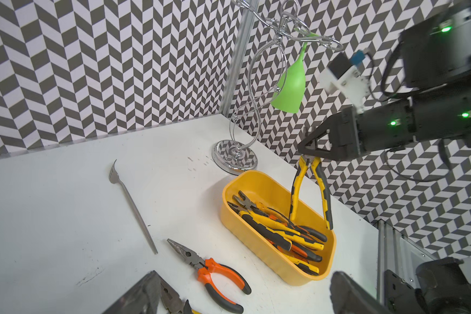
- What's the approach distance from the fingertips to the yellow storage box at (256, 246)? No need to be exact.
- That'd be 18 centimetres.
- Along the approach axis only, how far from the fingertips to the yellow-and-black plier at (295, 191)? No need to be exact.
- 25 centimetres forward.
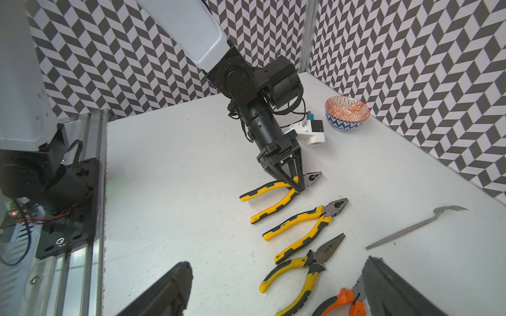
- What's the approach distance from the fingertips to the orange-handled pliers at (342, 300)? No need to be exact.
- That'd be 8 centimetres.
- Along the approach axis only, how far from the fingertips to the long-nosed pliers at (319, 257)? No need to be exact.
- 13 centimetres forward.
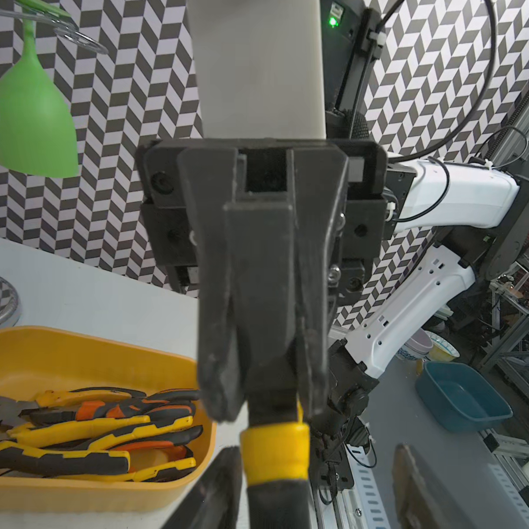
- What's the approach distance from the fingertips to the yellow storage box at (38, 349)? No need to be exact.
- That'd be 22 centimetres.
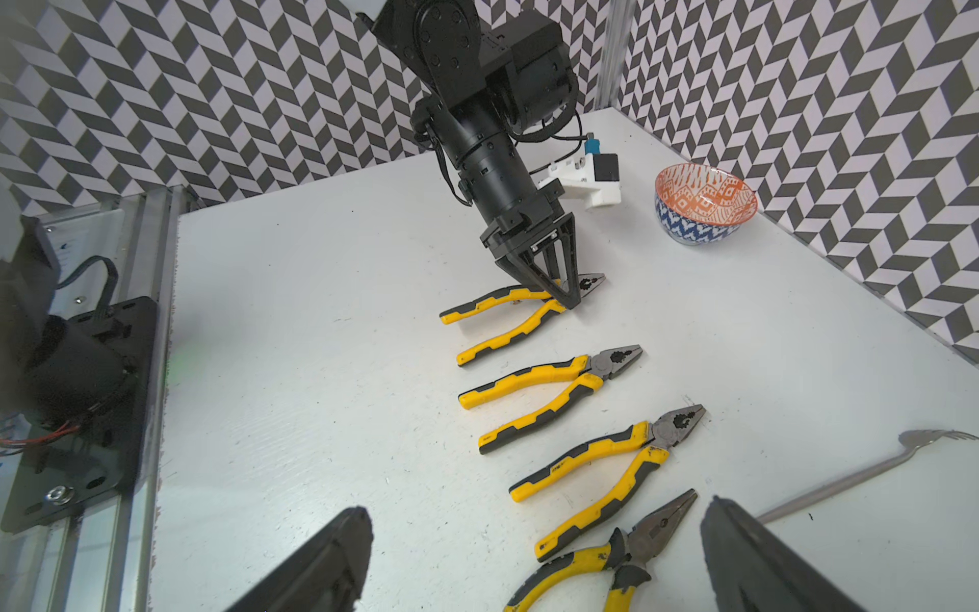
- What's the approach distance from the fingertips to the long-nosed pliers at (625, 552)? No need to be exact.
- That'd be 8 centimetres.
